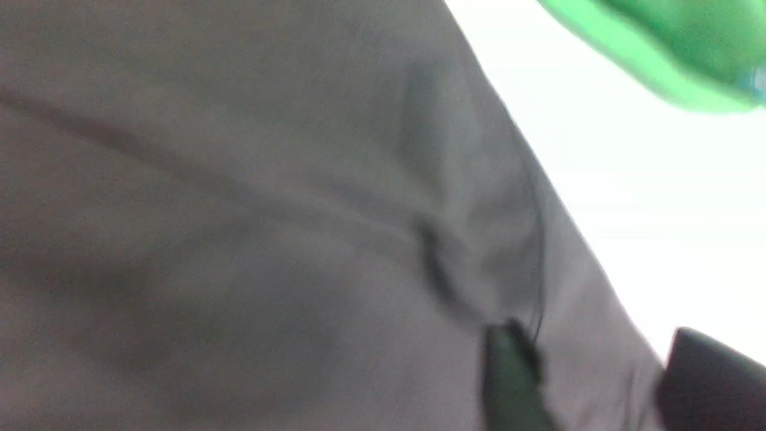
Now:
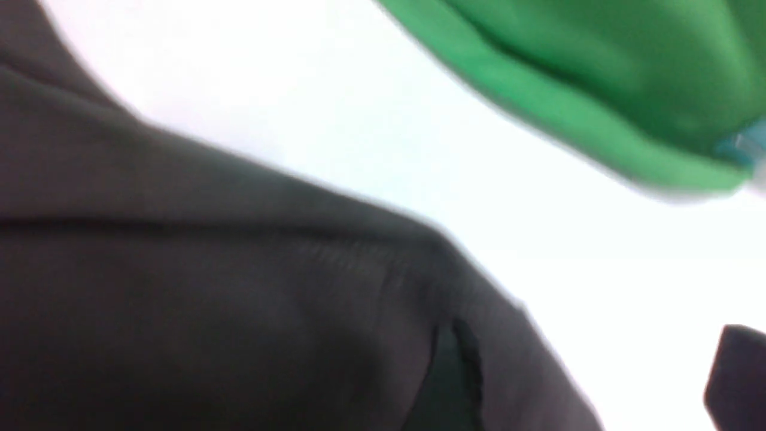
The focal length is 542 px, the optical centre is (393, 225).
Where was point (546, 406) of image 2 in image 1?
[569, 243]
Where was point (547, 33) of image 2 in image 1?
out of view
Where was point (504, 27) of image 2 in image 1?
out of view
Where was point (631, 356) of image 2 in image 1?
[644, 221]
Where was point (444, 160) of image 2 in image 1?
[520, 50]
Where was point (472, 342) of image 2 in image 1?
on the gripper
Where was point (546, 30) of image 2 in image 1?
out of view
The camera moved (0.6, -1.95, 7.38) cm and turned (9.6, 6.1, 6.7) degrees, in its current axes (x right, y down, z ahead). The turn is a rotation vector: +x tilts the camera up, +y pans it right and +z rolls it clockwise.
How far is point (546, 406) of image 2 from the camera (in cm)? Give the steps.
Same point in image 1: (569, 243)
Lens distortion: small
Corrected for the turn = (569, 243) rotated by (-9.6, -6.1, -6.7) degrees = (516, 316)
Shift in y = 316 − 406 = -90 px
Pixels from centre = 316 − 225 = 91 px
Depth = (focal length × move down − pixels from centre × move ahead) ÷ shift = (542 × (-1.95) − 91 × 7.38) ÷ (-90) = (-1056.9 − 671.58) ÷ (-90) = -1728.48 ÷ (-90) = 19.2 cm
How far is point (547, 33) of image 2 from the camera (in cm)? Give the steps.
Same point in image 1: out of view, so can't triangulate
Estimated depth ≈ 22.2 cm
